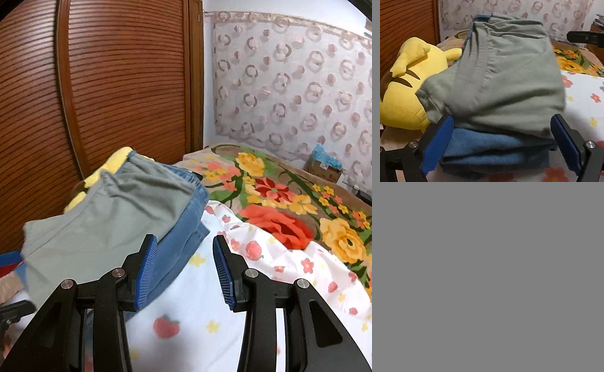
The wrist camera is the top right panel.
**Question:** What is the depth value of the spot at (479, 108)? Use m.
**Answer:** ~0.13 m

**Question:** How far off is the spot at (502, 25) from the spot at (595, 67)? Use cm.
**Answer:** ~119 cm

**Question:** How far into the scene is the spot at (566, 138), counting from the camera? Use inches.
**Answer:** ~3 in

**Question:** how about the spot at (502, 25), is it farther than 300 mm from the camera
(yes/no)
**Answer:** no

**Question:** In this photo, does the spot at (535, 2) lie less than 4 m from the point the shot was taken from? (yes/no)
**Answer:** yes

